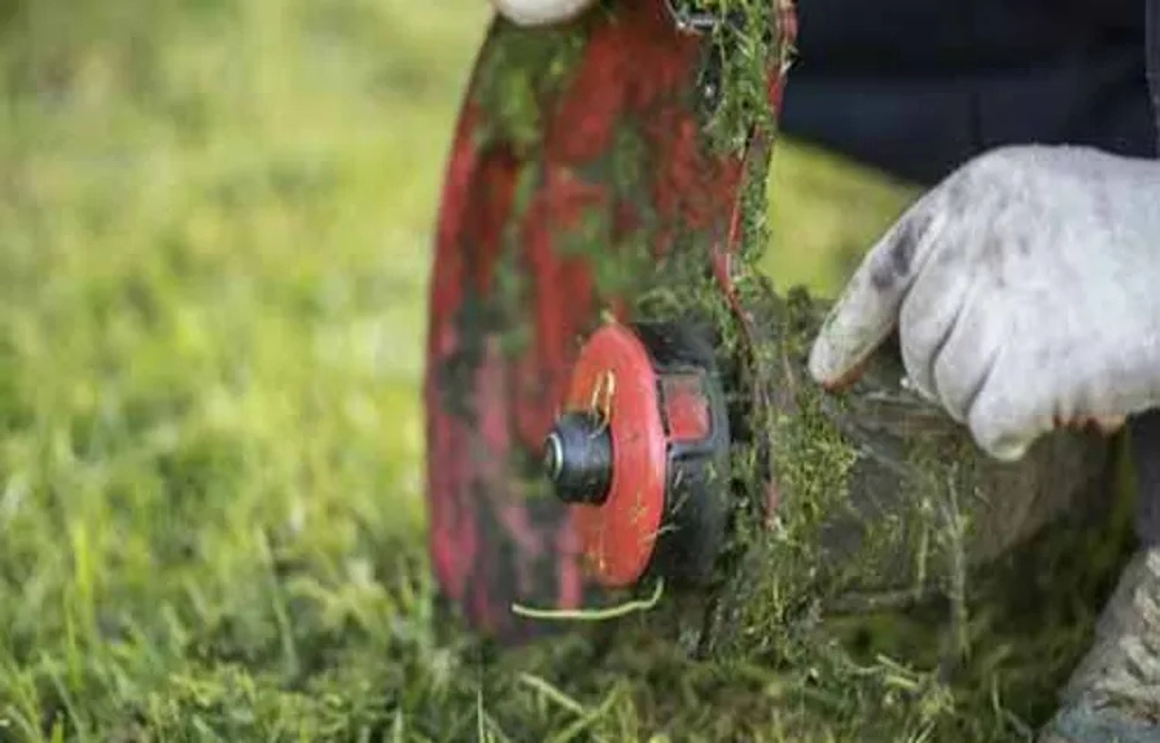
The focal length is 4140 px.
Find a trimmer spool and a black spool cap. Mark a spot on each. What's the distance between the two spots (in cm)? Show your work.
Trimmer spool: at (644, 455), depth ≈ 169.8 cm
Black spool cap: at (580, 458), depth ≈ 171.7 cm
Gap in the image plane ≈ 2.6 cm
Depth gap = 171.7 - 169.8 = 1.9 cm
Total distance = sqrt(gap in the image plane^2 + depth gap^2) = sqrt(2.6^2 + 1.9^2) = 3.2 cm
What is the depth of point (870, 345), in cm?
167.7
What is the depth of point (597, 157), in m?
1.92
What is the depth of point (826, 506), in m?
1.72
